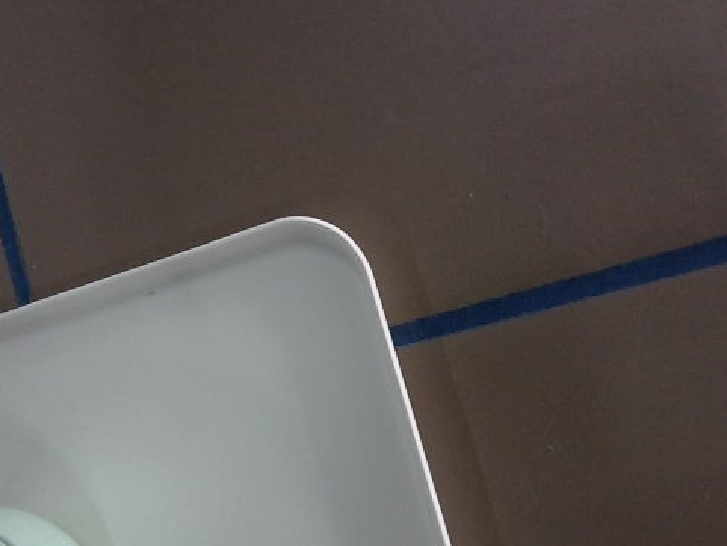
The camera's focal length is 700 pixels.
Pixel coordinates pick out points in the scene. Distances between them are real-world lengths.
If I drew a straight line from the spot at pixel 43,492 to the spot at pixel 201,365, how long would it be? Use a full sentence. The vector from the spot at pixel 43,492 to the spot at pixel 201,365 has a length of 109 mm.
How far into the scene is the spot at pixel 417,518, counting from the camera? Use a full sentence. The spot at pixel 417,518 sits 296 mm from the camera.
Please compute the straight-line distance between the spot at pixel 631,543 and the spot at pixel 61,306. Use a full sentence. Going straight from the spot at pixel 631,543 to the spot at pixel 61,306 covers 273 mm.
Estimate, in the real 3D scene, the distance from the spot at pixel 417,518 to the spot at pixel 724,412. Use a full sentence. Going straight from the spot at pixel 417,518 to the spot at pixel 724,412 covers 126 mm.
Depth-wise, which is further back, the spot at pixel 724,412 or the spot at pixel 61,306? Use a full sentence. Ranking the spot at pixel 724,412 and the spot at pixel 61,306 by depth, the farther comes out as the spot at pixel 61,306.
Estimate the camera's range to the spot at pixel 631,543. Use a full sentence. The camera is separated from the spot at pixel 631,543 by 279 mm.
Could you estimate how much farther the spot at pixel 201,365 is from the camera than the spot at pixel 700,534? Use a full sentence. Relative to the spot at pixel 700,534, the spot at pixel 201,365 is further back by 47 mm.
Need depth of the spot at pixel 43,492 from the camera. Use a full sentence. From where the picture was taken, the spot at pixel 43,492 is about 341 mm away.
